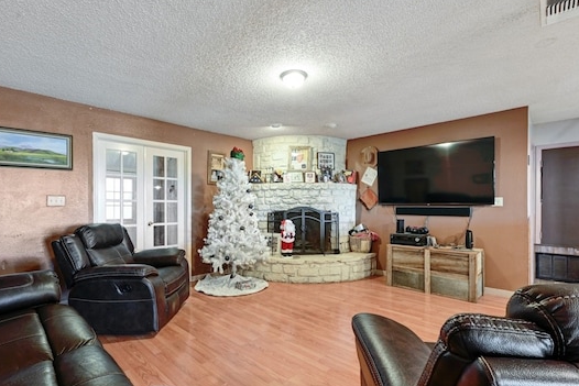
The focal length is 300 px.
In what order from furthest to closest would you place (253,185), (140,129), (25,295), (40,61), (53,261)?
(253,185), (140,129), (53,261), (40,61), (25,295)

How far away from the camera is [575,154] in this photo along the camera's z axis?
4.62 meters

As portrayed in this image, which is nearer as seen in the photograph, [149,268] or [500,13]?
[500,13]

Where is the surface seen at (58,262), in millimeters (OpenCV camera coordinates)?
(-2183, 656, 2604)

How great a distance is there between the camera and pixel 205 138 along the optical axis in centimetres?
469

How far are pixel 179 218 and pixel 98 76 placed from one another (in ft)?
7.44

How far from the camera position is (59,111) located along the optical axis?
3162 millimetres

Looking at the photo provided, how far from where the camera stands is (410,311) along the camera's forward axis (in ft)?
10.8

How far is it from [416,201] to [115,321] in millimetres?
4193

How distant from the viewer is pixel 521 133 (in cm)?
392

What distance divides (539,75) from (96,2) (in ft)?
12.0

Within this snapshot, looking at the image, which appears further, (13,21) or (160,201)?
(160,201)

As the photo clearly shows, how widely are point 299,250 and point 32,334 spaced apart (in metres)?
3.88

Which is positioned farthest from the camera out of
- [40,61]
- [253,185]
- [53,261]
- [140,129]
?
[253,185]

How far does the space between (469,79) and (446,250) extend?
2.06m

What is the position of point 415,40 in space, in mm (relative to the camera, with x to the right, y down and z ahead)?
(885, -1088, 2262)

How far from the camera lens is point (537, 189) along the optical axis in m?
4.84

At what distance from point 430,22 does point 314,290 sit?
316 cm

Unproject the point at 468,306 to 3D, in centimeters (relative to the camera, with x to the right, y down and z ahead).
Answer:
(205, 132, 358)

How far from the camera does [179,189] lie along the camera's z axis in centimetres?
439

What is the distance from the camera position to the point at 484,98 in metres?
3.56

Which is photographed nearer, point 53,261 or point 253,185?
point 53,261

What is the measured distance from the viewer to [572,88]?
3363 millimetres
